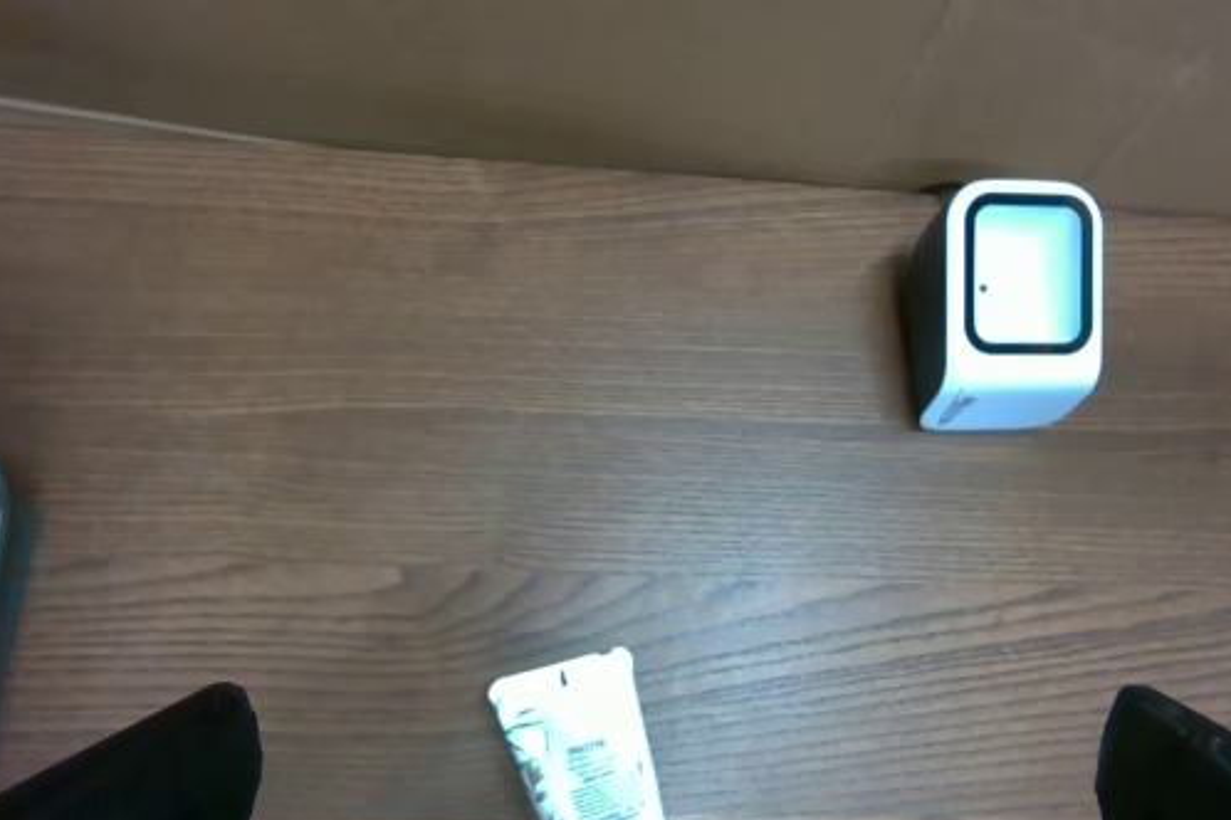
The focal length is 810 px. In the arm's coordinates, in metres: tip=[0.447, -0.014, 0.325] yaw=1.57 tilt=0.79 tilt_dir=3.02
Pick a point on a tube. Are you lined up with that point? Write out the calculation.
Tube: pixel (567, 705)
Going straight down, the gripper lands at: (583, 721)
Gap right in the picture ≈ -0.008 m
Gap up in the picture ≈ 0.007 m
Picture right, in the arm's axes = (cos(yaw), sin(yaw)) = (cos(1.57), sin(1.57)) = (0.001, 1.000)
Picture up, in the arm's axes = (-sin(yaw), cos(yaw)) = (-1.000, 0.001)
Move = gap right × picture right + gap up × picture up = -0.008 × (0.001, 1.000) + 0.007 × (-1.000, 0.001) = (-0.007, -0.008) m
Target = tip + move = (0.447, -0.014) + (-0.007, -0.008) = (0.440, -0.022) m
Distance to move = √((-0.007)² + (-0.008)²) = 0.011 m
Lined up (within 0.02 m)? 0.011 < 0.02, so yes
